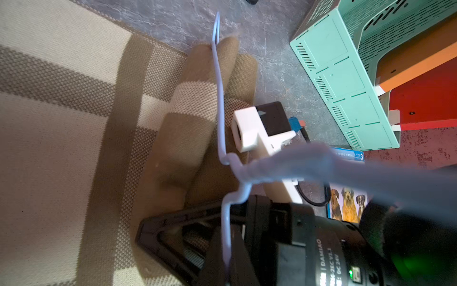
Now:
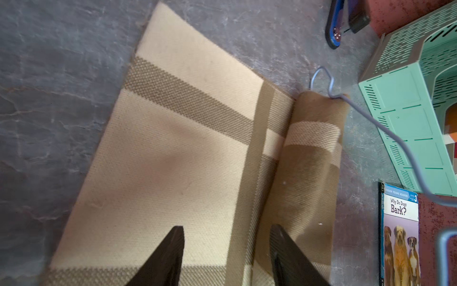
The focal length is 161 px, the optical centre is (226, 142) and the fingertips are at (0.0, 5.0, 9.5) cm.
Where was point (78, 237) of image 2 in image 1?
out of view
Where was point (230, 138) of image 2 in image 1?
[68, 109]
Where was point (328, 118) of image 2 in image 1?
[209, 76]
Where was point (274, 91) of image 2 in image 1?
[153, 47]
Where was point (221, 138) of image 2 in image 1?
[50, 109]
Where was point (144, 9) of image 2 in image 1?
out of view
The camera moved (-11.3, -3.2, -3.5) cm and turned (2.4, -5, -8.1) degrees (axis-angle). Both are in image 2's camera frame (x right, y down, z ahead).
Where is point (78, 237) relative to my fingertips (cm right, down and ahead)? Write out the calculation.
Match in image 1: out of view, so can't triangulate
Depth by eye ≈ 10.8 cm
Right of the camera ≈ -10.1 cm
Down from the camera ≈ 6.1 cm
Offset = (right, down, depth) - fingertips = (-10.1, 6.1, 10.8) - (0.0, 5.0, 9.5) = (-10.1, 1.1, 1.3) cm
Would closing now pinch that exact spot? no
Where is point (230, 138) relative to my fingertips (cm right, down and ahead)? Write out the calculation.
Match in image 1: (68, 109)
Lens distortion: small
Corrected for the turn = (68, 109) rotated by (-2.4, 5, 8.1) degrees = (100, 99)
Parallax in x = 100 - 230 = -130 px
Pixels from centre = 100 - 226 = -126 px
Depth = (focal length * move right - pixels from centre * move ahead) / parallax = (161 * (-11.3) - (-126) * (-3.5)) / (-130) = (-1819.3 - 441) / (-130) = -2260.3 / (-130) = 17.4 cm
Right of the camera = (x - centre x) * depth / focal length = (230 - 226) * 17.4 / 161 = 0.4 cm
Down from the camera = (y - centre y) * depth / focal length = (138 - 142) * 17.4 / 161 = -0.4 cm
Offset = (right, down, depth) - fingertips = (0.4, -0.4, 17.4) - (0.0, 5.0, 9.5) = (0.4, -5.4, 7.9) cm
Would closing now pinch that exact spot? no
